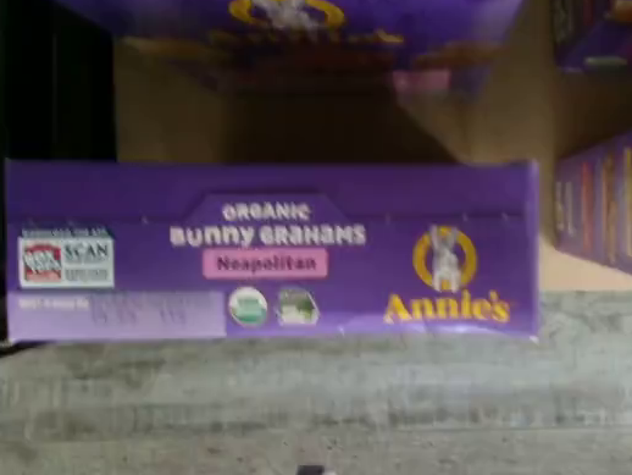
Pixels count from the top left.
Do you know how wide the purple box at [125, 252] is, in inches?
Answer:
Probably around 1.7 inches.
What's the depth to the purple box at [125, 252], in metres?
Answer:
Somewhere near 0.187 metres.
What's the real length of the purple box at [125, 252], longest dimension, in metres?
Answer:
Around 0.134 metres, longest side.
